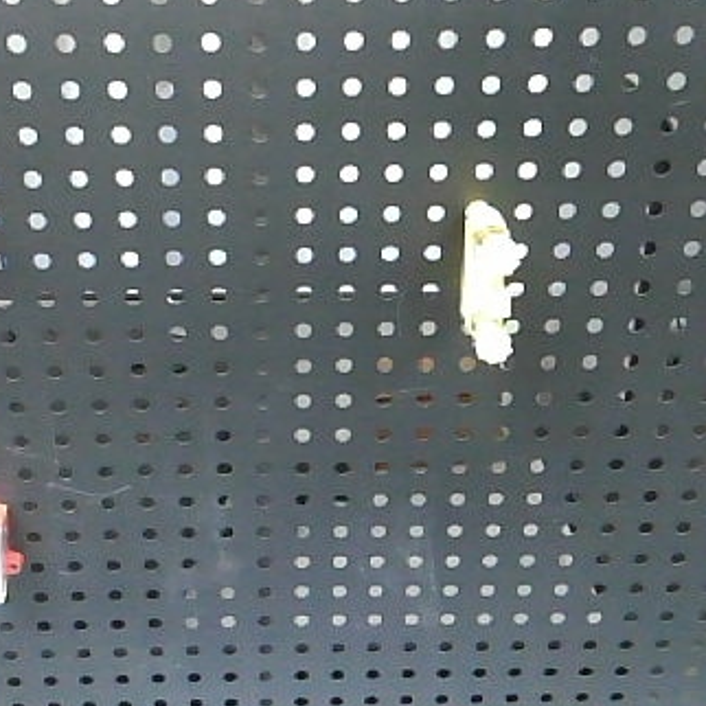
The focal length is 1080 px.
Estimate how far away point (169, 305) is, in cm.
40.2
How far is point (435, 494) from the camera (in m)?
0.440
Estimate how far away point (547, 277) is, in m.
0.399
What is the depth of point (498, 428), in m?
0.426
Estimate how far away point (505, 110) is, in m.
0.369
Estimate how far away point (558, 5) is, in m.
0.357
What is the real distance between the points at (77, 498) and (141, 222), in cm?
12.4
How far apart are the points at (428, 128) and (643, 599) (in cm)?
23.7
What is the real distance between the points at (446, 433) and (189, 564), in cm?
12.2
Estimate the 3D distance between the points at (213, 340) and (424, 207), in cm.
9.4
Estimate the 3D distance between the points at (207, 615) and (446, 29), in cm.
26.5
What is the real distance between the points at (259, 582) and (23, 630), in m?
0.106
